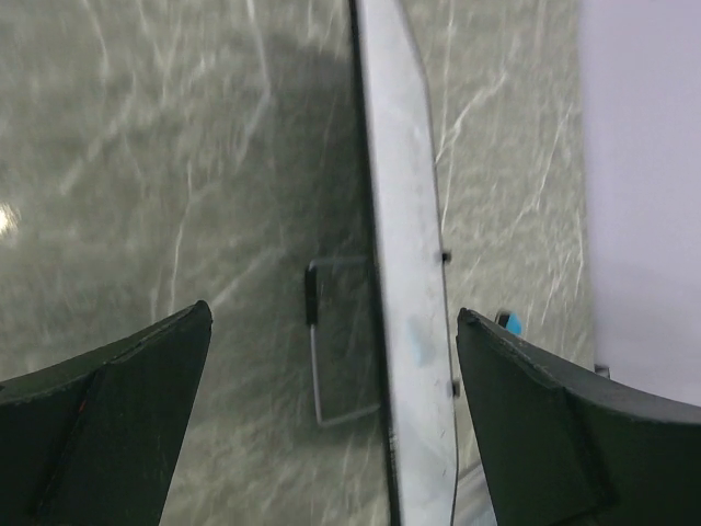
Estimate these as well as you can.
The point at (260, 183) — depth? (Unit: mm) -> 362
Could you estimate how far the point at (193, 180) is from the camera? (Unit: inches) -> 12.9
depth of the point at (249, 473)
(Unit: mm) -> 358
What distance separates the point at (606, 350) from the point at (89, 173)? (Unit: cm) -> 89.9
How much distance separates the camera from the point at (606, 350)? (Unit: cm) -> 83.1
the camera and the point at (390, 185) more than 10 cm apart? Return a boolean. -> True
